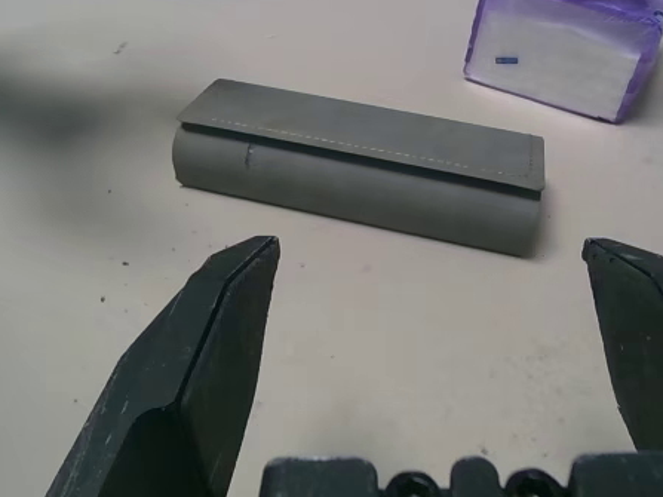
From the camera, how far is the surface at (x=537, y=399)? 7.1 inches.
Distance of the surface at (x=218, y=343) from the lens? 3.7 inches.
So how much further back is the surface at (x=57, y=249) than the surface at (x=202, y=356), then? 5.2 inches.
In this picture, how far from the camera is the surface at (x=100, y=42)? 13.8 inches.
